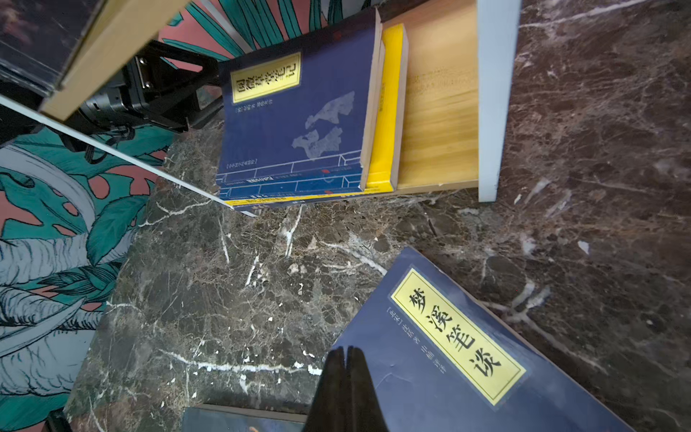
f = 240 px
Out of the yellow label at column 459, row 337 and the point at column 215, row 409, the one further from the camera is the point at column 215, row 409.
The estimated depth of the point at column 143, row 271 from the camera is 0.472 metres.
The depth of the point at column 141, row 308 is 0.435 metres.
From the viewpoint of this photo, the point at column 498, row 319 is 0.166 metres away.
